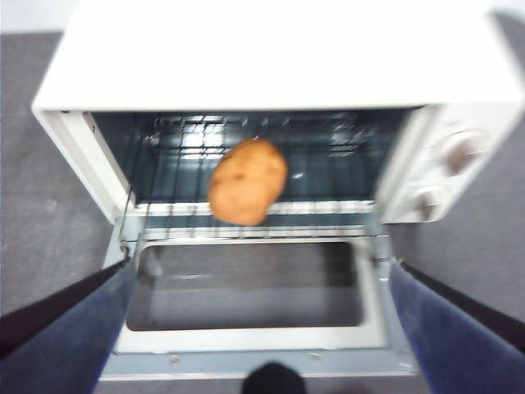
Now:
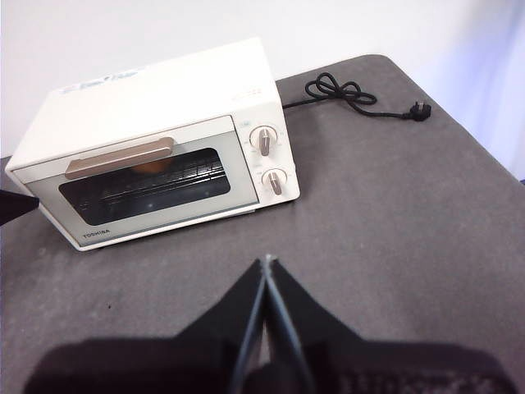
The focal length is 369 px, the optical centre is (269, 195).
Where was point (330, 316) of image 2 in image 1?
on the gripper
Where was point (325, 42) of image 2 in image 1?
out of view
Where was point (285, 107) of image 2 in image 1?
hidden
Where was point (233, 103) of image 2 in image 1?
[446, 84]
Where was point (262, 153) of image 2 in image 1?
[445, 169]
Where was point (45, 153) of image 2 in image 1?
[108, 93]
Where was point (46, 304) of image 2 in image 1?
hidden
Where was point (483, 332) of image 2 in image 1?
out of view
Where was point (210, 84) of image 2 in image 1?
[388, 31]
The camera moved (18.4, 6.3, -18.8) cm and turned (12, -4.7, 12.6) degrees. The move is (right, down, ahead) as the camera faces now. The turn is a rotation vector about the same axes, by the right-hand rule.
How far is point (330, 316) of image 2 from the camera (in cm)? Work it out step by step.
Same point in image 1: it moves with the camera, so can't triangulate
Depth by eye ≈ 8.8 cm
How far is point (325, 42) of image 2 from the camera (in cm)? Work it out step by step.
Same point in image 1: out of view, so can't triangulate
Depth by eye ≈ 88.6 cm
